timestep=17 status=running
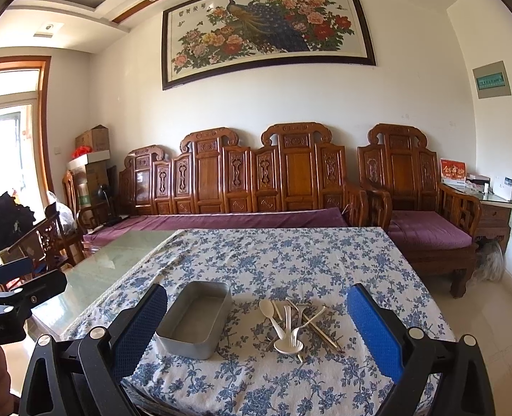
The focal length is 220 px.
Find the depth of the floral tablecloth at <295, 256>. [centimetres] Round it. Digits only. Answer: 73
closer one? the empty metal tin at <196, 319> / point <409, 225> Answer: empty metal tin at <196, 319>
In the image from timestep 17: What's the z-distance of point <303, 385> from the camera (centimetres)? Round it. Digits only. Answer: 28
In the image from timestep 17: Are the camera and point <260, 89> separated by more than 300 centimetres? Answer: No.
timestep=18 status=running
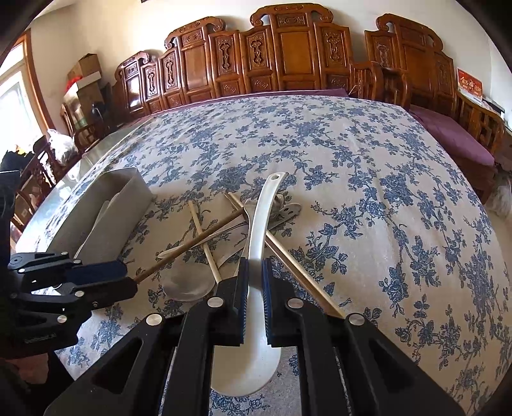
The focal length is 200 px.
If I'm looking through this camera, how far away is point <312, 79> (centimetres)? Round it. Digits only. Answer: 94
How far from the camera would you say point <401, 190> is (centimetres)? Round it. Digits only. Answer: 20
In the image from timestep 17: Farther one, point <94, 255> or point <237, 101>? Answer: point <237, 101>
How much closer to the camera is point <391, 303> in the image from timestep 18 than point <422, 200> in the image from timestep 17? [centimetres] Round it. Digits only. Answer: 119
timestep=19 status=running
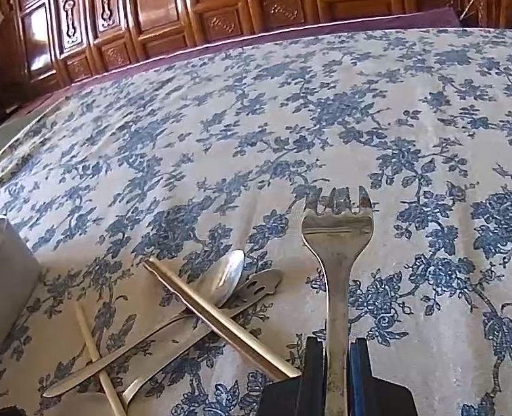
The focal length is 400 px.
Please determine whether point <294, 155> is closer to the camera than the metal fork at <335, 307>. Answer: No.
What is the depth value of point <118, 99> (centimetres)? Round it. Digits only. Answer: 62
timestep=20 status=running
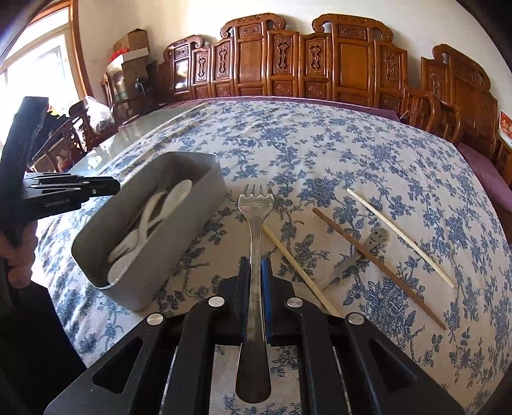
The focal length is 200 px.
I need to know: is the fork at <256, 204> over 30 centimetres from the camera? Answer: No.
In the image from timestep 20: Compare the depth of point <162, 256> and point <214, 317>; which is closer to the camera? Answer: point <214, 317>
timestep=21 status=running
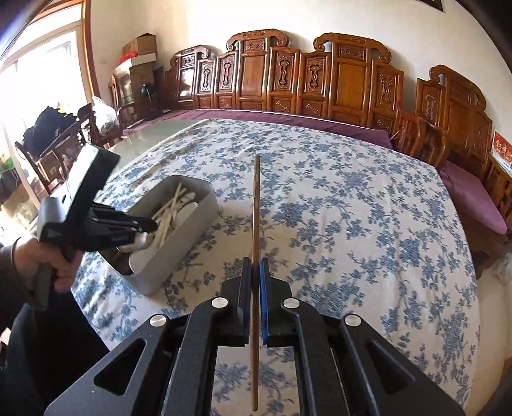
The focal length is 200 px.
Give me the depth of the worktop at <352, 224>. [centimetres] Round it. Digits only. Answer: 31
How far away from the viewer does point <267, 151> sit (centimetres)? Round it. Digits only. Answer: 51
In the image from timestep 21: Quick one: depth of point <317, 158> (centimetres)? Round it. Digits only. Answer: 48
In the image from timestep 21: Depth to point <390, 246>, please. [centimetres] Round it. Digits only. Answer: 27
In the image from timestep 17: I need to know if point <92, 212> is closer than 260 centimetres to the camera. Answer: Yes.
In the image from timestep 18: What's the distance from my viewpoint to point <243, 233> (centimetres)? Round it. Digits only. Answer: 20
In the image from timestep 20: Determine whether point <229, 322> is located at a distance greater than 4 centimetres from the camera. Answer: Yes.
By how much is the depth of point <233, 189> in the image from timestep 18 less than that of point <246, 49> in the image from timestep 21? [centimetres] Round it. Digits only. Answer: 83
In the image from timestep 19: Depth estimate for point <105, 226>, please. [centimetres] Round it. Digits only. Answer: 32
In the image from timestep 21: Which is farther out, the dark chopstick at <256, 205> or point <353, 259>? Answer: point <353, 259>
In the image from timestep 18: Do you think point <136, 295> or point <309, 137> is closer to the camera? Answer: point <136, 295>
